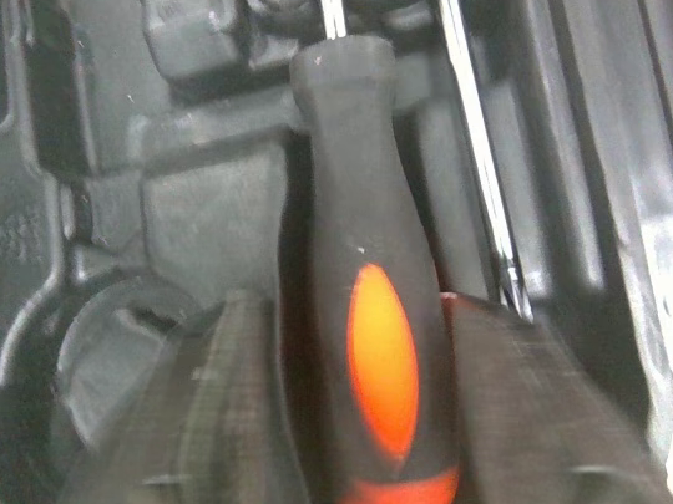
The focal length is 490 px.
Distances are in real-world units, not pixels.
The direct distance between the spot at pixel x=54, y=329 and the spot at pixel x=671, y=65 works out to 14 cm.
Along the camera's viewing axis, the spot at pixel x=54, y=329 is 12 cm out.
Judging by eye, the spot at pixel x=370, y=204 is 8 cm from the camera.
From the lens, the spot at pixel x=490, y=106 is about 10 cm away.
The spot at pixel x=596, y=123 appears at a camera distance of 9 cm.
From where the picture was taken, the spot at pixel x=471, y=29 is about 10 cm away.
